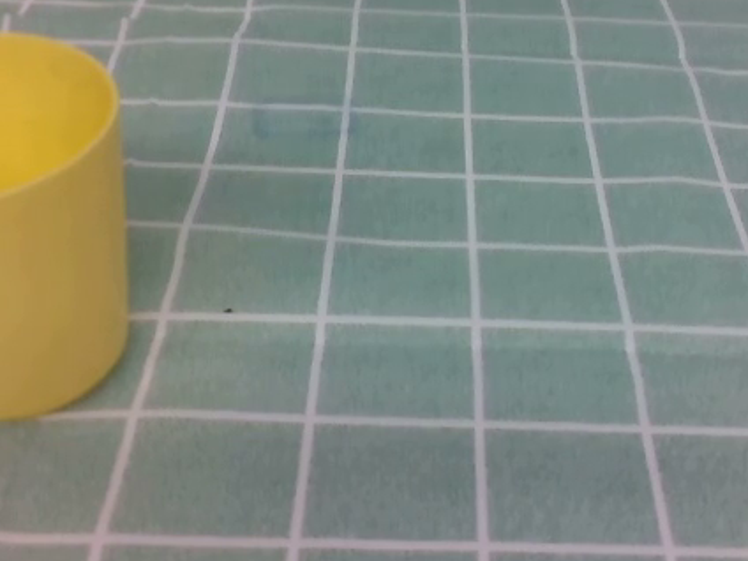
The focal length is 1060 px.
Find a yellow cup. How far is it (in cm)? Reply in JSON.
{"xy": [32, 219], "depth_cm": 25.0}
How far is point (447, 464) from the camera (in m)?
0.298
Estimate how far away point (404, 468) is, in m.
0.296
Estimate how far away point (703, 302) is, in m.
0.357
